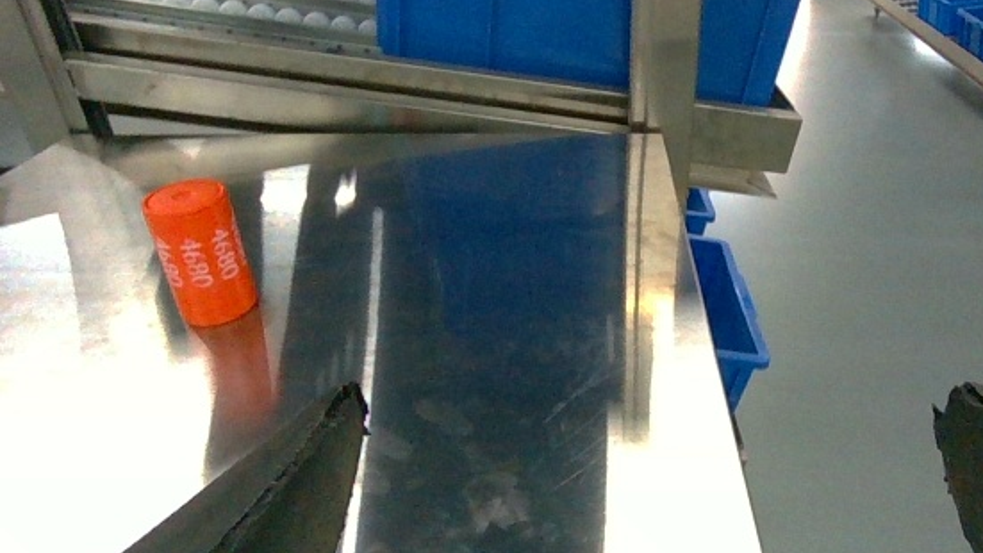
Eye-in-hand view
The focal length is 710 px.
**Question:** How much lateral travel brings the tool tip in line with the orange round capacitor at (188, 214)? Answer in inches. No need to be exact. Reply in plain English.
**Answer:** The left-right offset of the orange round capacitor at (188, 214) with respect to the end effector is 10 in to the left.

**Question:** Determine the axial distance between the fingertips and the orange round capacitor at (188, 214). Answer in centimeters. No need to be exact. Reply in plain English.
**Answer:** Counting only the direction the gripper points, the orange round capacitor at (188, 214) is ahead of the jaw tips by 29 cm.

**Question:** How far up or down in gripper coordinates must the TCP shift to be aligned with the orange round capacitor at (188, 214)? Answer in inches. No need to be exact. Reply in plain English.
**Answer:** The up/down offset of the orange round capacitor at (188, 214) from the tool axis, in the tool frame, is 5 in down.

